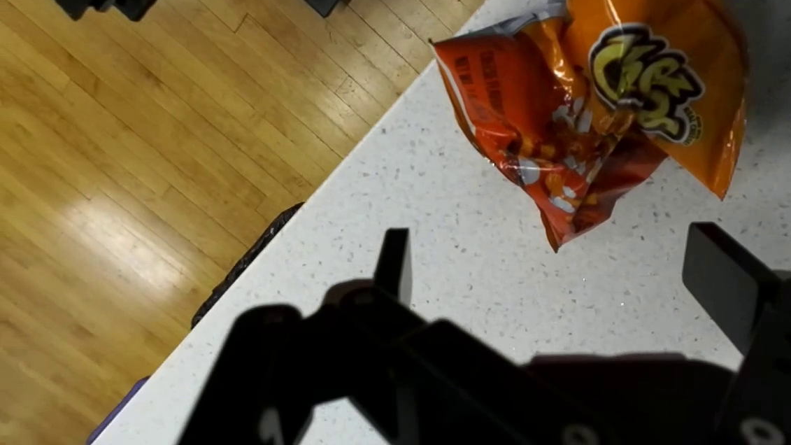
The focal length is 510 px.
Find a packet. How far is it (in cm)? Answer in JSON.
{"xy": [595, 85], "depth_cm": 18.5}
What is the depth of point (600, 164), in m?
0.184
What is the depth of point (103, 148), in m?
1.381
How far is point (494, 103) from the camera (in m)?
0.193
